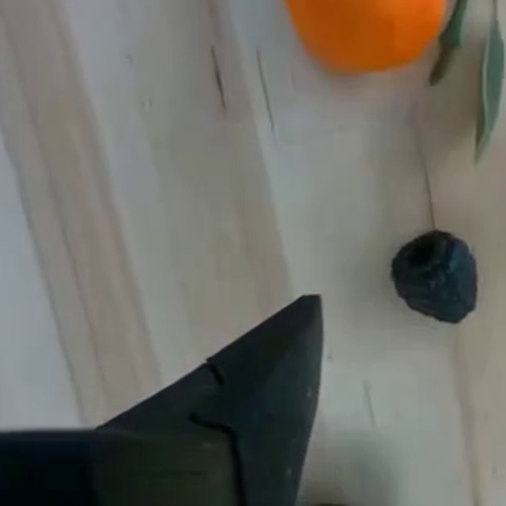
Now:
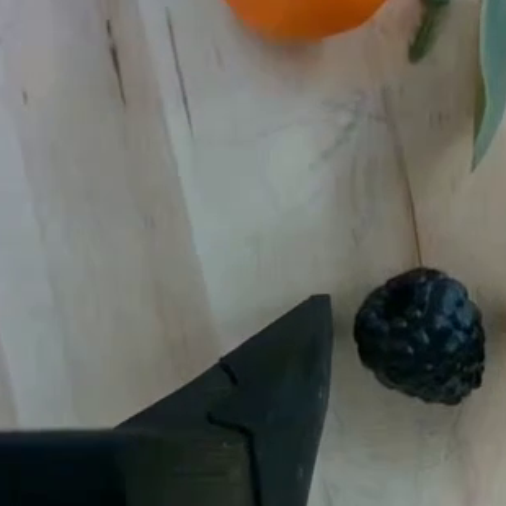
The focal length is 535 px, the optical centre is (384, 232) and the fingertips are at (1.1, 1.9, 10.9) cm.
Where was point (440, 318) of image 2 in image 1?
[451, 265]
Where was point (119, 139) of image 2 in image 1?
[221, 138]
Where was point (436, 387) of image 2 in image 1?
[445, 310]
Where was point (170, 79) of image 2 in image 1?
[258, 94]
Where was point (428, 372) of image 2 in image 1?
[440, 301]
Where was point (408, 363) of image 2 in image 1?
[427, 294]
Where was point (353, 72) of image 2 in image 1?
[389, 91]
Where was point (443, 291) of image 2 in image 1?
[453, 247]
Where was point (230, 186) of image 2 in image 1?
[302, 173]
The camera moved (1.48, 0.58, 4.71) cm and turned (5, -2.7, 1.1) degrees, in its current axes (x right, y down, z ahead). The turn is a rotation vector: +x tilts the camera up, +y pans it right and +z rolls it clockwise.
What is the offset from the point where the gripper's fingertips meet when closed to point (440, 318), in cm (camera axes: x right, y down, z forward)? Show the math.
Match in image 1: (451, 265)
Lens distortion: small
With the camera's turn undone = (451, 265) rotated by (-5, 2.7, -1.1) degrees = (479, 311)
Disparity in x = 479 - 440 = 39 px
Pixels from centre = 479 - 384 = 95 px
Depth = (focal length × move right - pixels from centre × move ahead) / disparity = (535 × 1.48 - 95 × 4.71) / 39 = (791.8 - 447.45) / 39 = 344.35 / 39 = 8.8 cm
Right of the camera = (x - centre x) × depth / focal length = (440 - 384) × 8.8 / 535 = 0.9 cm
Down from the camera = (y - centre y) × depth / focal length = (318 - 232) × 8.8 / 535 = 1.4 cm
From the fingertips = (right, down, depth) - fingertips = (0.9, 1.4, 8.8) - (1.1, 1.9, 10.9) = (-0.2, -0.5, -2.1) cm
Between the fingers? maybe
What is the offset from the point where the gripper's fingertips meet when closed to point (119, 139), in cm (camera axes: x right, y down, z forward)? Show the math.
Match in image 1: (221, 138)
Lens distortion: small
With the camera's turn undone = (221, 138) rotated by (-5, 2.7, -1.1) degrees = (249, 189)
Disparity in x = 249 - 119 = 130 px
Pixels from centre = 249 - 384 = -135 px
Depth = (focal length × move right - pixels from centre × move ahead) / disparity = (535 × 1.48 - (-135) × 4.71) / 130 = (791.8 - (-635.85)) / 130 = 1427.65 / 130 = 11.0 cm
Right of the camera = (x - centre x) × depth / focal length = (119 - 384) × 11.0 / 535 = -5.4 cm
Down from the camera = (y - centre y) × depth / focal length = (139 - 232) × 11.0 / 535 = -1.9 cm
From the fingertips = (right, down, depth) - fingertips = (-5.4, -1.9, 11.0) - (1.1, 1.9, 10.9) = (-6.5, -3.8, 0.1) cm
Between the fingers? no
